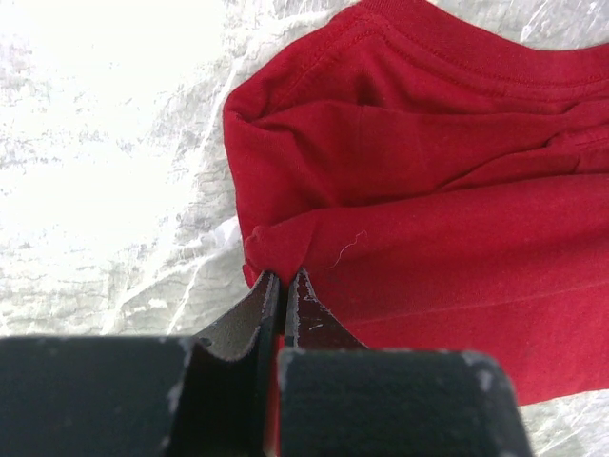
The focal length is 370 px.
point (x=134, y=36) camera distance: 150 mm.
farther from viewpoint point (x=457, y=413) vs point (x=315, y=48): Point (x=315, y=48).
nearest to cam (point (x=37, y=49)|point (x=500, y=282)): Point (x=37, y=49).
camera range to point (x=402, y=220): 169 mm.
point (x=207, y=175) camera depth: 176 mm.
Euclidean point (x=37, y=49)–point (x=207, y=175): 81 mm.
